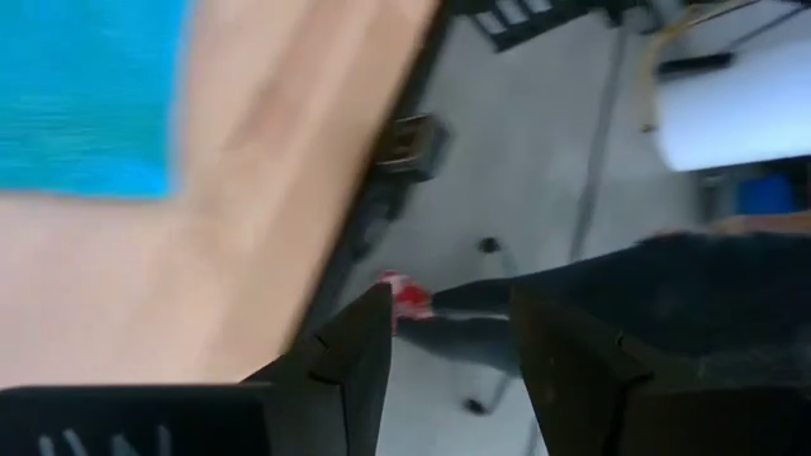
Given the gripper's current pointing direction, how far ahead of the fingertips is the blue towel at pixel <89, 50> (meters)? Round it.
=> Approximately 0.14m.
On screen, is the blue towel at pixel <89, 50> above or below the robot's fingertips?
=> In the shot, the blue towel at pixel <89, 50> is above the robot's fingertips.
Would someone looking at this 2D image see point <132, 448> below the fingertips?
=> Yes.
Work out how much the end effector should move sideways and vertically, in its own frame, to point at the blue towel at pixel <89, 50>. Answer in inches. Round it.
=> Shift 7in to the left and 3in up.
